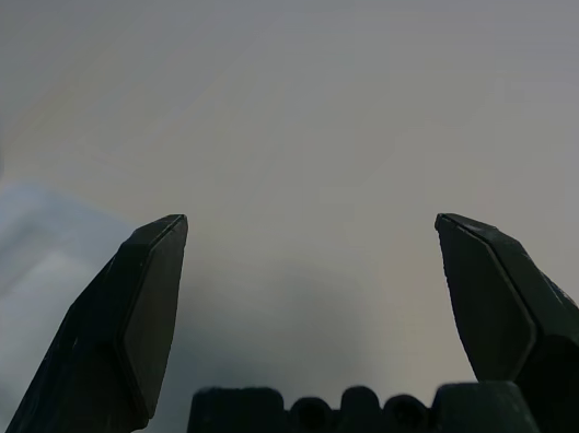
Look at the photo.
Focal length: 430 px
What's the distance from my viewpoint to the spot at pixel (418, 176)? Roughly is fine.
0.30 m

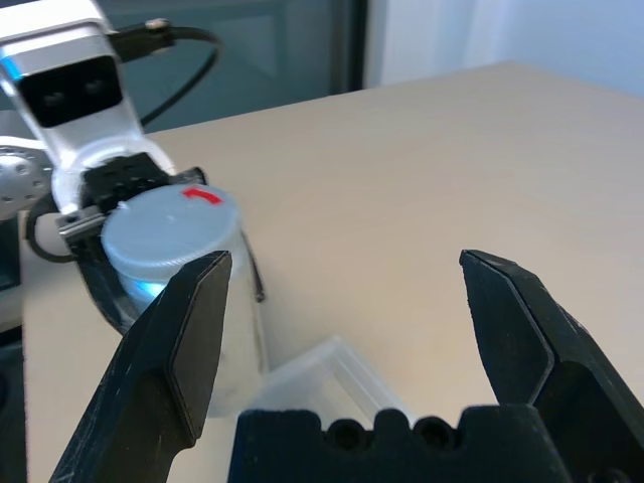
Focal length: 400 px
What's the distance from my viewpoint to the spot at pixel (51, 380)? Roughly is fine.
0.35 m

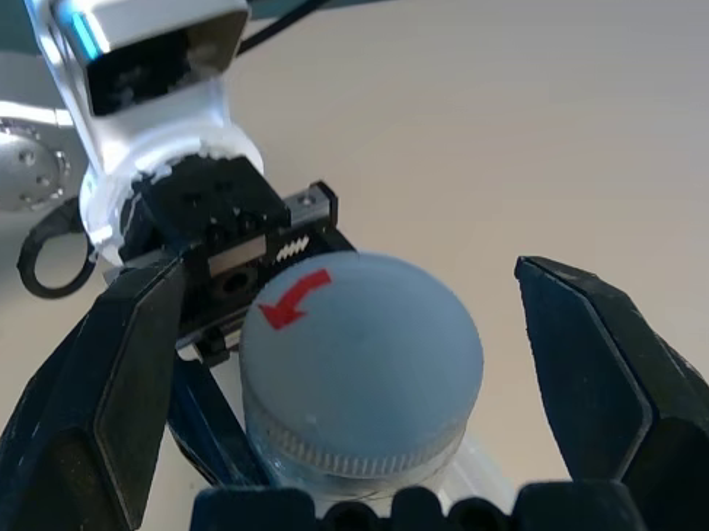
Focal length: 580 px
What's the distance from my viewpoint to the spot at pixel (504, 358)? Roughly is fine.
0.40 m

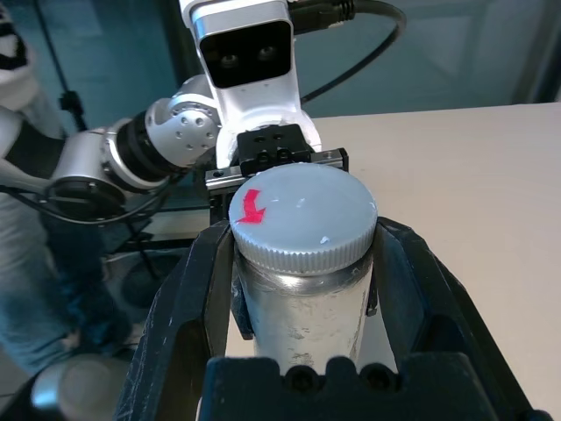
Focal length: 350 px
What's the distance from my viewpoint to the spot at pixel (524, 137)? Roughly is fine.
0.61 m

